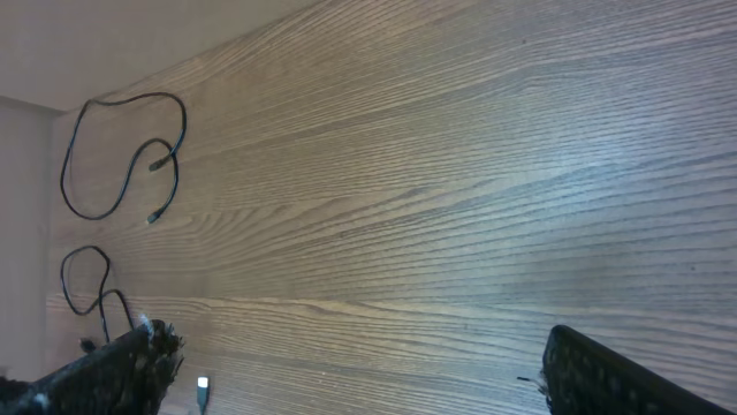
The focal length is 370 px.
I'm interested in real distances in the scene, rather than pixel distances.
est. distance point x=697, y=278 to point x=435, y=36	31.9 centimeters
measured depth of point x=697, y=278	28.3 centimeters
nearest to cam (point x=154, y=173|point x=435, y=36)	point x=435, y=36
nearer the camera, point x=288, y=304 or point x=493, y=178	point x=493, y=178
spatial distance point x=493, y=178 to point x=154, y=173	54.6 centimeters
